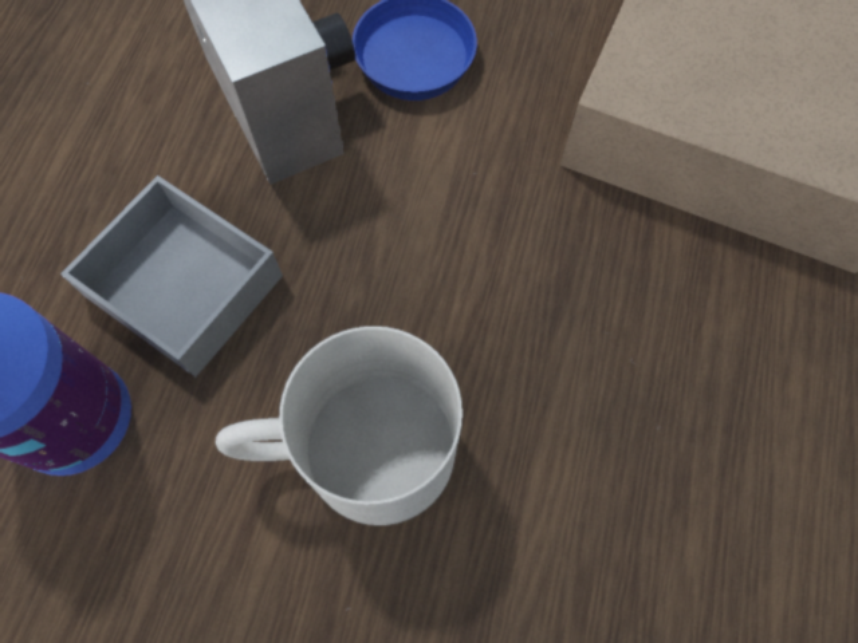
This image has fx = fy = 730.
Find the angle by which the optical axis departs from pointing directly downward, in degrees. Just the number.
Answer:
22
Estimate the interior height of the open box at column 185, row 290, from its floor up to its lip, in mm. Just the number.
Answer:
30
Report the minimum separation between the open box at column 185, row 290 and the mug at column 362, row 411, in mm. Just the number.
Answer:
58
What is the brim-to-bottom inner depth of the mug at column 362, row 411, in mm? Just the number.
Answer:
80
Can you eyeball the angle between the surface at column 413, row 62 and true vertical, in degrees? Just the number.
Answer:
90
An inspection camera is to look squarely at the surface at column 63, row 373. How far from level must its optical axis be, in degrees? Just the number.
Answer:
0
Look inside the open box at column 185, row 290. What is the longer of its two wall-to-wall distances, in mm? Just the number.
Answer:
86
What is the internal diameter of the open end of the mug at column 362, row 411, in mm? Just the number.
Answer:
83
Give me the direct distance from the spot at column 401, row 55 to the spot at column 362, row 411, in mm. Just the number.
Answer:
262
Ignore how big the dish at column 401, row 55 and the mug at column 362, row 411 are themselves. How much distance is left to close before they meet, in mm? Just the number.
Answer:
197
